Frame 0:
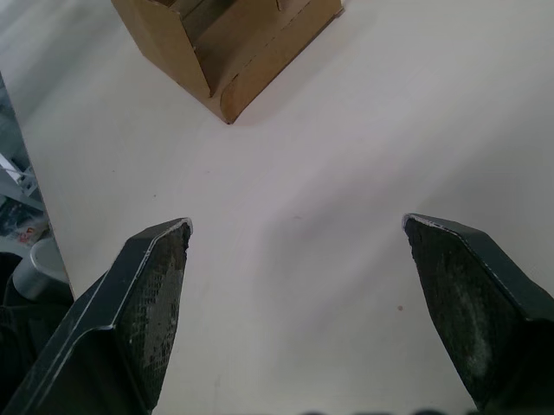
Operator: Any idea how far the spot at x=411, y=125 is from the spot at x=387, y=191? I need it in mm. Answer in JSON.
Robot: {"estimate_mm": 32}
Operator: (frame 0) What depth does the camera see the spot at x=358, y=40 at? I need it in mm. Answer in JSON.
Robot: {"estimate_mm": 172}
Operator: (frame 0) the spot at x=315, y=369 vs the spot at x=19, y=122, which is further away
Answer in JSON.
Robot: {"estimate": "spot at x=19, y=122"}
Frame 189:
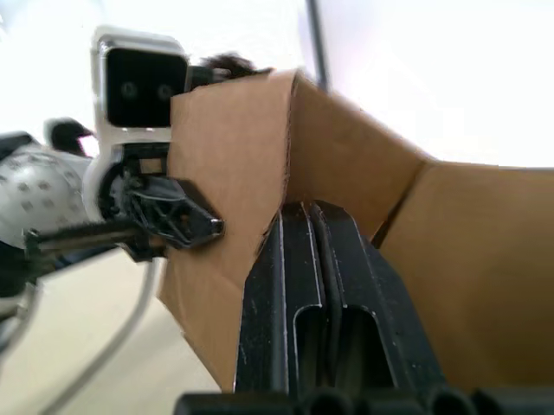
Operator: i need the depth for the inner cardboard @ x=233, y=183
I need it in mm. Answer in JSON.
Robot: {"estimate_mm": 112}
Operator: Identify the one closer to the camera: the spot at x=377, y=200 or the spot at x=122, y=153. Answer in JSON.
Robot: {"estimate": "spot at x=377, y=200"}
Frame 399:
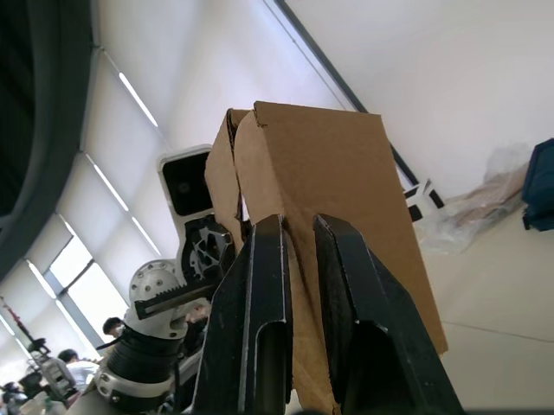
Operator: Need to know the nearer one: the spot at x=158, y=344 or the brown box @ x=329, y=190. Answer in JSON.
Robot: {"estimate": "brown box @ x=329, y=190"}
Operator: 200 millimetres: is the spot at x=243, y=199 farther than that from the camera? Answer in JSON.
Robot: {"estimate": false}
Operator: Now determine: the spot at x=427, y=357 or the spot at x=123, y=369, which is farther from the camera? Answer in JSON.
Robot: {"estimate": "spot at x=123, y=369"}
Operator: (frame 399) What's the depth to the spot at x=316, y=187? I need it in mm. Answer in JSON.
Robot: {"estimate_mm": 114}
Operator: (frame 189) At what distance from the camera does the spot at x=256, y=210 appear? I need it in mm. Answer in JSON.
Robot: {"estimate_mm": 103}
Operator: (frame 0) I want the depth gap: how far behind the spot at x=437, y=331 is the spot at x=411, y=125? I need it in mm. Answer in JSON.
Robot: {"estimate_mm": 55}
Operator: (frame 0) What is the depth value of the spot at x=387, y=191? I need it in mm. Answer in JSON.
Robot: {"estimate_mm": 130}
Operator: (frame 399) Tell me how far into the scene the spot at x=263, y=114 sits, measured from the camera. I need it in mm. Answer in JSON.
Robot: {"estimate_mm": 111}
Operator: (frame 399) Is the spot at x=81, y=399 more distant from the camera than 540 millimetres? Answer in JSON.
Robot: {"estimate": false}
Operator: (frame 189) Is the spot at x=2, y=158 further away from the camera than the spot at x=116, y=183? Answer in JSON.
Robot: {"estimate": true}
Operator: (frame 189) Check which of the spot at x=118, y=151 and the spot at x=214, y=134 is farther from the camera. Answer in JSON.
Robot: {"estimate": "spot at x=118, y=151"}
